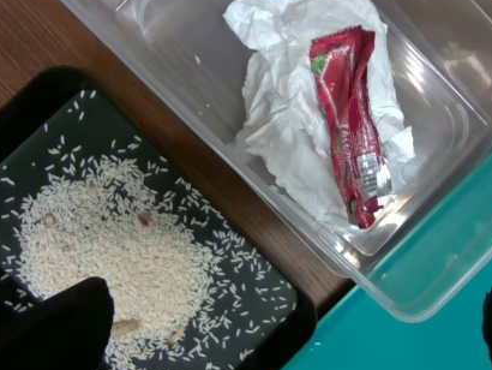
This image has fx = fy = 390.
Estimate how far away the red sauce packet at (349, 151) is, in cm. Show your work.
Actual span ≈ 12.9 cm
Edge pixels: (341, 31), (354, 217)
Span in pixels = √((354 − 341)² + (217 − 31)²) = 186 px
Depth = focal length × actual span / span in pixels = 390 × 12.9 / 186 = 27.0 cm
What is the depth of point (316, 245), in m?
0.309
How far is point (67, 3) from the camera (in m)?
0.212
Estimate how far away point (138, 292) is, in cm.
30.9
